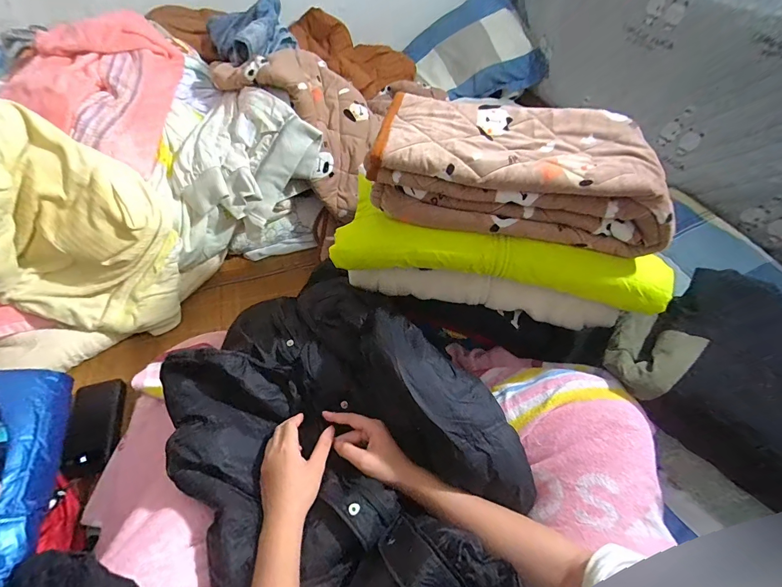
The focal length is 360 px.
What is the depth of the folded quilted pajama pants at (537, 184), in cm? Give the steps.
Opposite edges: (365, 157), (673, 204)
Real size ≈ 44.4 cm
Size in pixels = √((673 − 365)² + (204 − 157)²) = 312 px
Distance from the camera = focal length × real size / size in pixels = 360 × 44.4 / 312 = 51.2 cm
